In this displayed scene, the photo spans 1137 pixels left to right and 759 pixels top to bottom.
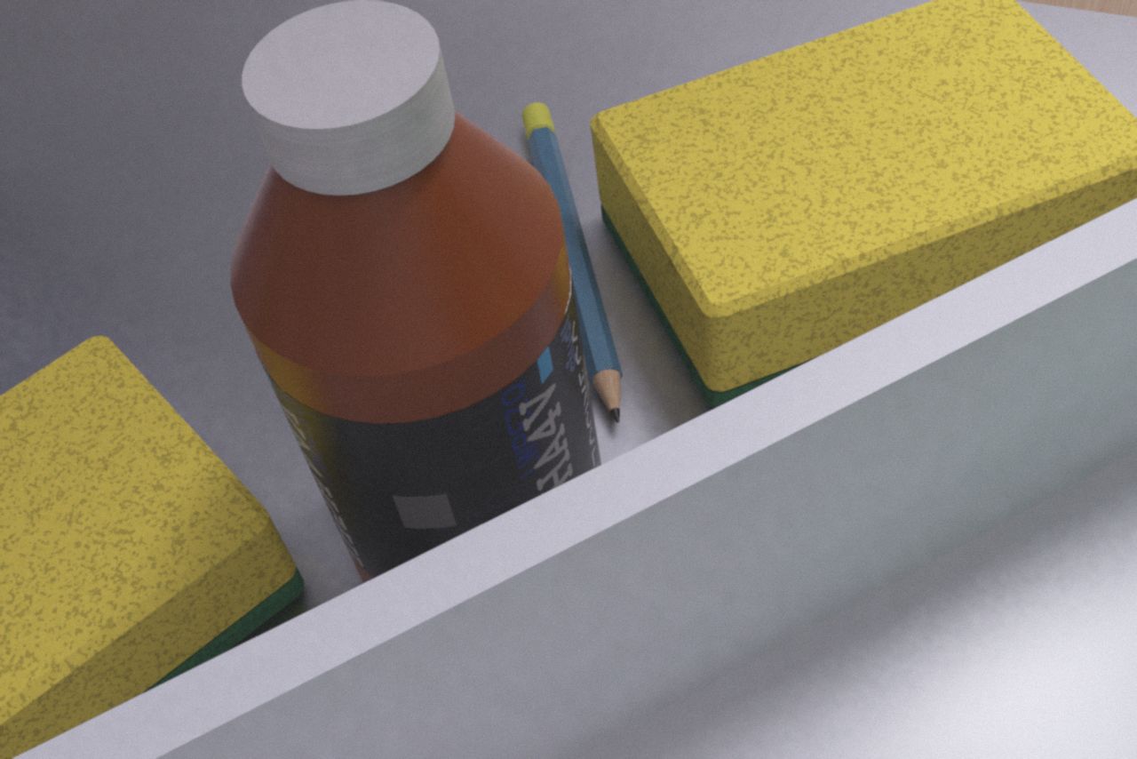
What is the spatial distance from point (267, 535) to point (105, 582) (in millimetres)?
32

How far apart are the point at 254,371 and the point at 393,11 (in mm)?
149

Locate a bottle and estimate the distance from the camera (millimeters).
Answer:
(405,289), 207 millimeters

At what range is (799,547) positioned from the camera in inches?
9.51

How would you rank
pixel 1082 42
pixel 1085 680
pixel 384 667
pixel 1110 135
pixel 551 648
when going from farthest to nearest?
pixel 1082 42, pixel 1110 135, pixel 1085 680, pixel 551 648, pixel 384 667

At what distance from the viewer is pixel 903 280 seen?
296mm

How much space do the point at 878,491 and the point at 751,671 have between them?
0.049 metres

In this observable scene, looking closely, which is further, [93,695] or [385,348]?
[93,695]

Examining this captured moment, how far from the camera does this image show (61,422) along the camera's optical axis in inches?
11.41

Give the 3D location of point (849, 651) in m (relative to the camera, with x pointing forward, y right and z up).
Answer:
(0.265, 0.056, -0.054)

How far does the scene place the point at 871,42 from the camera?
1.084 feet

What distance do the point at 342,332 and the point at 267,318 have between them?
0.015 meters

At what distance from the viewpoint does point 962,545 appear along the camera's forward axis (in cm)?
27.8

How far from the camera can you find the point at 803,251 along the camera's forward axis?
0.950 ft

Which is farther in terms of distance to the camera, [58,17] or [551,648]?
[58,17]

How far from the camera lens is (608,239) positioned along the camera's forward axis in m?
0.348

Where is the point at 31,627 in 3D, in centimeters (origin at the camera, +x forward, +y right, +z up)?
(25.8, -10.4, -4.8)

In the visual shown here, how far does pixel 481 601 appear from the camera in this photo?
202mm
